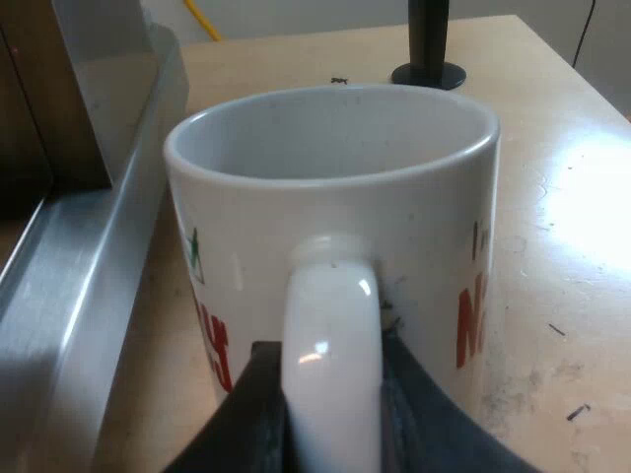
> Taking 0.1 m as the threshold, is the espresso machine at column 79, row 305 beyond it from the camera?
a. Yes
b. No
a
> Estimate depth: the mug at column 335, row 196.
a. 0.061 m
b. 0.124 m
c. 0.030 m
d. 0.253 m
b
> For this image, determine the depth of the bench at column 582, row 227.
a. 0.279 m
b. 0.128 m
a
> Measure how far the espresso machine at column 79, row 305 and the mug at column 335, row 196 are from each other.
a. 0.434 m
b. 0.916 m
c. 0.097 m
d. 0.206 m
c
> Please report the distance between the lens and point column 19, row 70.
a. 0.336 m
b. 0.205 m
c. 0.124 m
b
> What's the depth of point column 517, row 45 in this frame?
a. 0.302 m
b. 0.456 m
b
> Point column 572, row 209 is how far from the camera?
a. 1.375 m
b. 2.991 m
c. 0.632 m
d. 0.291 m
d
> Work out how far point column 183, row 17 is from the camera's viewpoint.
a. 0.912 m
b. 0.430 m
a
